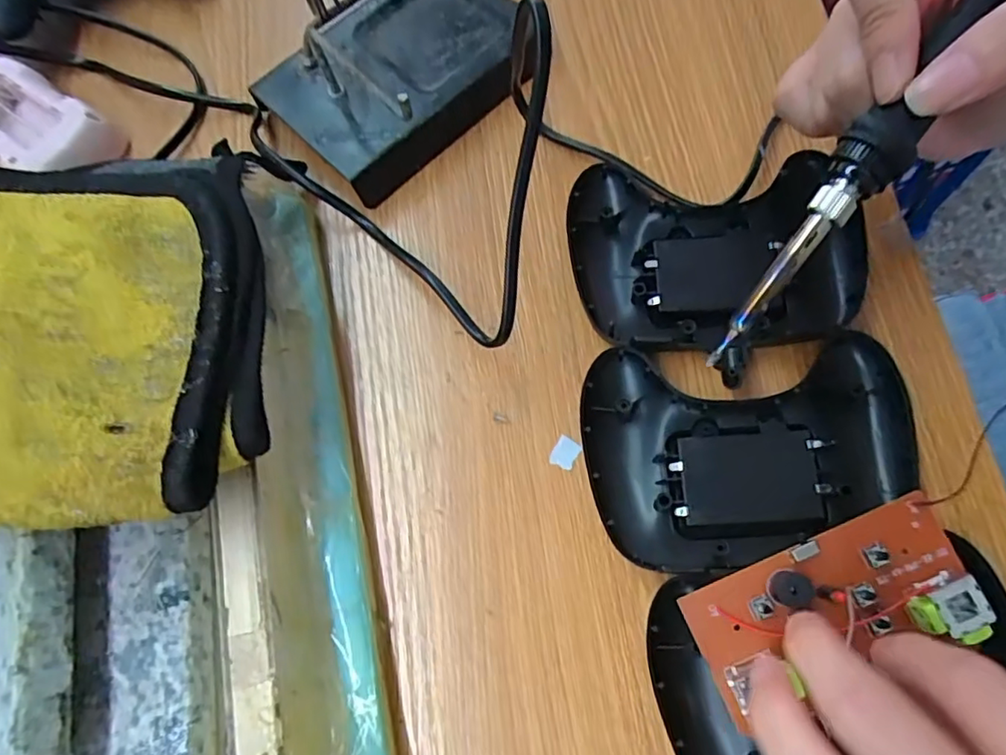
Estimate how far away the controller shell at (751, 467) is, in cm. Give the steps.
Edge pixels: (582, 448), (919, 448)
Physical span ~ 13.4 cm
Span in pixels = 919 - 582 = 337 px
Focal length ~ 600 px
Distance = focal length * physical span / span in pixels = 600 * 13.4 / 337 = 23.9 cm
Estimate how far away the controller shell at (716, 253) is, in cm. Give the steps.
Edge pixels: (570, 260), (867, 242)
Physical span ~ 13.0 cm
Span in pixels = sqrt((867 - 570)**2 + (260 - 242)**2) = 298 px
Distance = focal length * physical span / span in pixels = 600 * 13.0 / 298 = 26.2 cm
